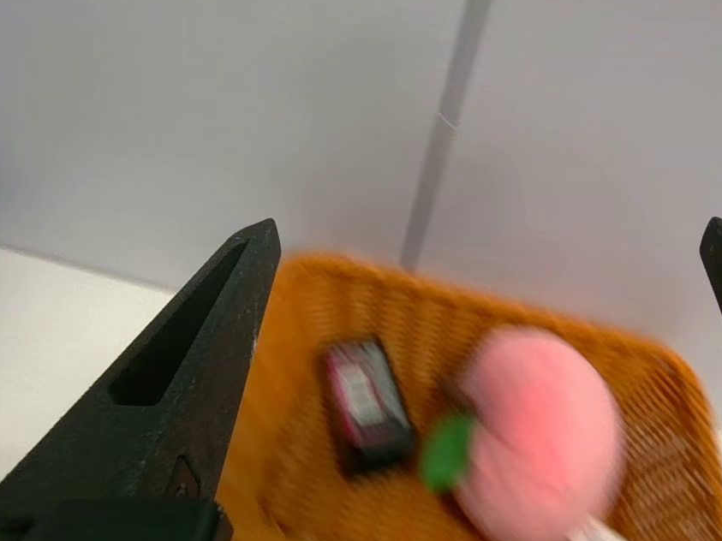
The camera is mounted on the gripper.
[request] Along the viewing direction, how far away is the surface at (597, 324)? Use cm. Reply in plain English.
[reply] The distance from the camera to the surface at (597, 324) is 39.2 centimeters.
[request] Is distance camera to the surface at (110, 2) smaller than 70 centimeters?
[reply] Yes
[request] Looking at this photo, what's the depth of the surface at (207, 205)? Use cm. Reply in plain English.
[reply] Seen from the camera, the surface at (207, 205) lies at a depth of 40.3 centimeters.
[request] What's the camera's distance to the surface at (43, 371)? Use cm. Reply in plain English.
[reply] Measured from the camera, the surface at (43, 371) is 40.6 centimeters away.
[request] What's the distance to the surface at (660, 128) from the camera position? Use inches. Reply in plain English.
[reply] From the lens, the surface at (660, 128) is about 11.1 inches away.
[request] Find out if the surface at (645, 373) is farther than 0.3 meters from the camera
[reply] Yes
